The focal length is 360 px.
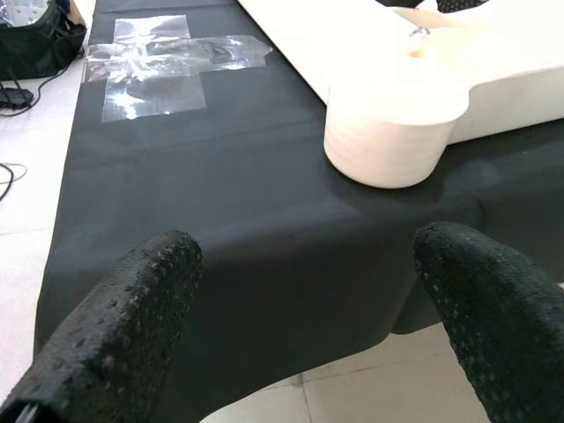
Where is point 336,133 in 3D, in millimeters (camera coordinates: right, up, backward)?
(25, 39, -179)

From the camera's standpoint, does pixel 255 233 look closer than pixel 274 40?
Yes

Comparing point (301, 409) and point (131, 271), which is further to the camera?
point (301, 409)

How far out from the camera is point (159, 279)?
0.074m

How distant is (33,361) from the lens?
5.4 centimetres

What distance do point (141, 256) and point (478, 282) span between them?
72 mm

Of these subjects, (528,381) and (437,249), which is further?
(437,249)

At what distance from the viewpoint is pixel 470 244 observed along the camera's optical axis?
82 millimetres

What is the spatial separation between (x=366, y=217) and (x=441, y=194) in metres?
0.040

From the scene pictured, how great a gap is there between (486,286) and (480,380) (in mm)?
19

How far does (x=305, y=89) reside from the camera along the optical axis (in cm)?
23.6

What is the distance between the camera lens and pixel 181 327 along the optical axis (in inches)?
3.38

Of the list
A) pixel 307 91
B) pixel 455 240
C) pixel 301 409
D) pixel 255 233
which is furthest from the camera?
pixel 301 409

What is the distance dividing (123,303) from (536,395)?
7.2cm

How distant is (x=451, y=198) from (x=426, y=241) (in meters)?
0.085

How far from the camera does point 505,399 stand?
0.215 ft

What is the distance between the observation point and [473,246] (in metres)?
0.081

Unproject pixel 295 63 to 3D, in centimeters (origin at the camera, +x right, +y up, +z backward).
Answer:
(0.6, 10.4, -25.1)

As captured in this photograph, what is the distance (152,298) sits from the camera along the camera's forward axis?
70 millimetres

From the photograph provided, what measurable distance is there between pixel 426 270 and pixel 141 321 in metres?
0.067

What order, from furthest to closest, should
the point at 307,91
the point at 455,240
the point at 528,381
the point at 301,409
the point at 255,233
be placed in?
the point at 301,409 → the point at 307,91 → the point at 255,233 → the point at 455,240 → the point at 528,381

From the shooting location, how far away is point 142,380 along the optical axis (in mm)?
65

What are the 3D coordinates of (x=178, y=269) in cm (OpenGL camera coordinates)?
(-2.5, -1.3, -8.3)
